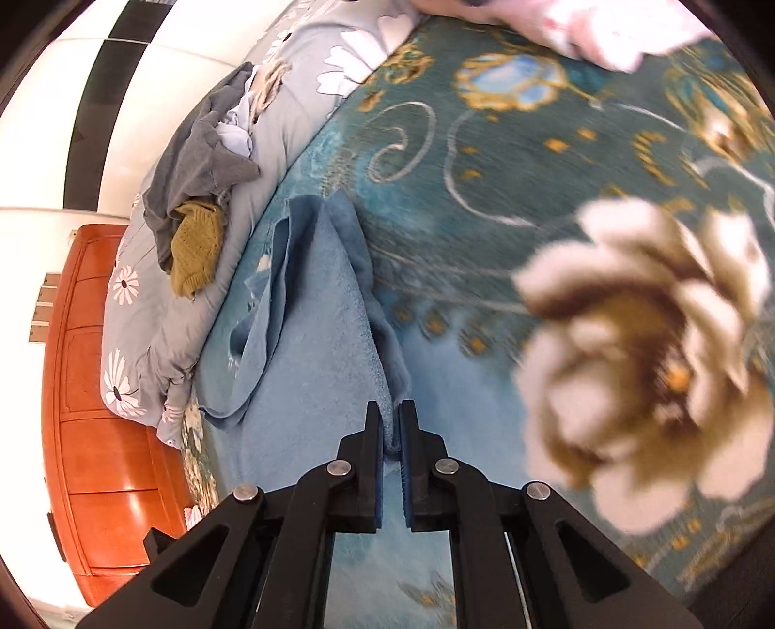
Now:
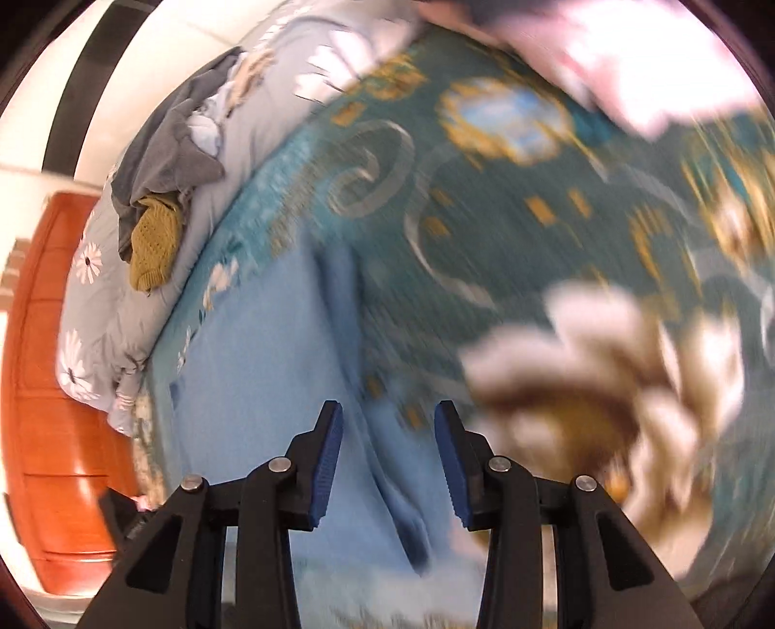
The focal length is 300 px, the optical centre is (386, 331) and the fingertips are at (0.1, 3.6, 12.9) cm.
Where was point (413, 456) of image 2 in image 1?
[480, 381]
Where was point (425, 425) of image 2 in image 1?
[489, 349]
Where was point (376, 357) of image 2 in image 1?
[435, 296]
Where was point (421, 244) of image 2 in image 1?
[459, 190]
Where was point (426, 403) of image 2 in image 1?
[487, 329]
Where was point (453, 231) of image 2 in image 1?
[485, 174]
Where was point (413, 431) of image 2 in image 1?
[478, 357]
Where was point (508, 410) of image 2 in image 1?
[565, 318]
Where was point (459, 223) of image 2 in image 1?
[488, 166]
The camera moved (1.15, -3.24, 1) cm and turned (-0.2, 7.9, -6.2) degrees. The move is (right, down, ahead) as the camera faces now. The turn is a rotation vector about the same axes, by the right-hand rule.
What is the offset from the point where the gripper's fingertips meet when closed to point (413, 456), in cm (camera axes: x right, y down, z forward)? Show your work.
Same point in image 1: (480, 381)
Lens distortion: too large to triangulate
Depth by eye ≈ 14.2 cm
Right of the camera ≈ 1.4 cm
Down from the camera ≈ 6.4 cm
From the fingertips = (right, down, depth) - fingertips = (1.4, 6.4, 14.2) - (0.1, 3.6, 12.9) = (1.3, 2.8, 1.3) cm
If I closed now, would that point be between the fingertips? no
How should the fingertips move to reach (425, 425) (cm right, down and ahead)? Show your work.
Same point in image 1: (489, 349)
Lens distortion: small
Corrected for the turn = (489, 349) rotated by (0.2, -7.9, 6.2) degrees = (442, 356)
Shift in y = 356 - 425 = -69 px
Pixels from centre = 356 - 331 = 25 px
Depth = (focal length × move down - pixels from centre × move ahead) / shift = (300 × (-3.24) - 25 × 1) / (-69) = (-972 - 25) / (-69) = -997 / (-69) = 14.4 cm
Right of the camera ≈ 2.0 cm
Down from the camera ≈ 4.7 cm
From the fingertips = (right, down, depth) - fingertips = (2.0, 4.7, 14.4) - (0.1, 3.6, 12.9) = (1.9, 1.1, 1.5) cm
If I closed now, would that point be between the fingertips? maybe
